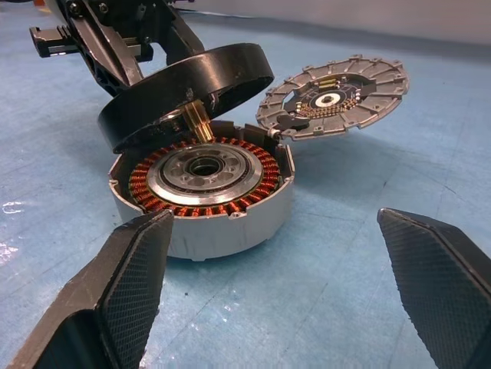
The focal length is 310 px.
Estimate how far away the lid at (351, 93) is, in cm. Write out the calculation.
Real span ~ 9.4 cm
Edge pixels: (256, 116), (407, 80)
Span in pixels = sqrt((407 - 256)**2 + (116 - 80)**2) = 155 px
Distance = focal length * real span / span in pixels = 310 * 9.4 / 155 = 18.8 cm
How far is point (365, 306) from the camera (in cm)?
12.9
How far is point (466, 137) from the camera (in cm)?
23.2
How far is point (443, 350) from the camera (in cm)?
7.3
